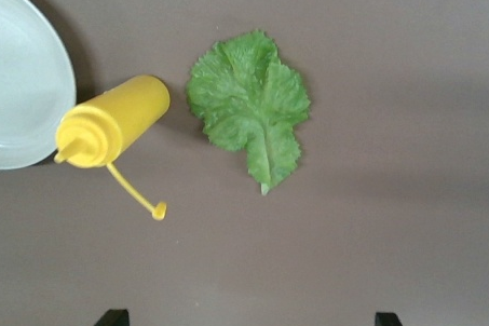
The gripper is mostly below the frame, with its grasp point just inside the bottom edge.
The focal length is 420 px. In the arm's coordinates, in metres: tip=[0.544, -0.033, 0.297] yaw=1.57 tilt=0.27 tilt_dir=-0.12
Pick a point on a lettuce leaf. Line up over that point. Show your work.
Lettuce leaf: at (252, 104)
Going straight down, the gripper lands at: (278, 125)
Gap right in the image ~ -0.025 m
Gap up in the image ~ 0.023 m
Image right, in the arm's axes = (cos(yaw), sin(yaw)) = (cos(1.57), sin(1.57)) = (0.001, 1.000)
Image up, in the arm's axes = (-sin(yaw), cos(yaw)) = (-1.000, 0.001)
Move = gap right * image right + gap up * image up = -0.025 * (0.001, 1.000) + 0.023 * (-1.000, 0.001) = (-0.023, -0.025) m
Goal = tip + move = (0.544, -0.033) + (-0.023, -0.025) = (0.521, -0.058) m
Distance to move = sqrt((-0.023)**2 + (-0.025)**2) = 0.034 m
Lined up before moving (within 0.02 m)? 0.034 >= 0.02, so no
